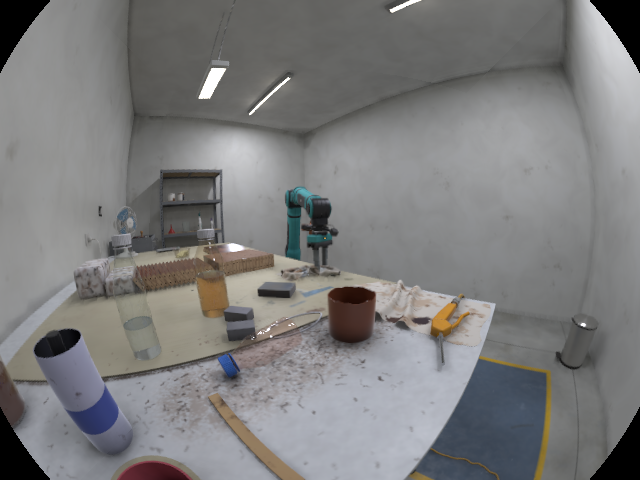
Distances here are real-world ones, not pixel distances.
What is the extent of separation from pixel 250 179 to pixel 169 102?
1901mm

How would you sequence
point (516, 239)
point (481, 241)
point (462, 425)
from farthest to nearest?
1. point (481, 241)
2. point (516, 239)
3. point (462, 425)

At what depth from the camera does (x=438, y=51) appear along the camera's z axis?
4.567 feet

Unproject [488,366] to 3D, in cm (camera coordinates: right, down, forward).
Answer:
(122.9, 92.2, 105.6)

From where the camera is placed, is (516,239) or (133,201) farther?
(133,201)

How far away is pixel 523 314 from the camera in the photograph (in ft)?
5.07

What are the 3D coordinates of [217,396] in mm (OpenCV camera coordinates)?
(-136, 208, 214)

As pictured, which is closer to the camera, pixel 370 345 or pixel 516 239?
pixel 370 345

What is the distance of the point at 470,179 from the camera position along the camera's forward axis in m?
1.97

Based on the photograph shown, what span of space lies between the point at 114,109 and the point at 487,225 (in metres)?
4.01

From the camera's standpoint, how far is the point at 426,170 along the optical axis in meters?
2.38

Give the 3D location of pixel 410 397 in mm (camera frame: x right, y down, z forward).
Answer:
(117, 204, 213)

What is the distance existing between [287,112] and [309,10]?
2103 millimetres

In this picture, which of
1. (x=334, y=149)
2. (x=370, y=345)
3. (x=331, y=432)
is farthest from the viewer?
(x=334, y=149)

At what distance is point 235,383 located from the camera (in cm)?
25.1

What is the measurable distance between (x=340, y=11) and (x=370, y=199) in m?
2.47

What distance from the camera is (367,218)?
10.454ft

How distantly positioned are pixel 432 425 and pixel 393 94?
11.024ft

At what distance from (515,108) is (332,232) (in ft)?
8.39

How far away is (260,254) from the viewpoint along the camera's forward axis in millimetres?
962

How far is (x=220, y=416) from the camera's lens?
0.18m

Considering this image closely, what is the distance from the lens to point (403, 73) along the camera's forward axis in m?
1.93

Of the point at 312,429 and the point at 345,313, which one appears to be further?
the point at 345,313
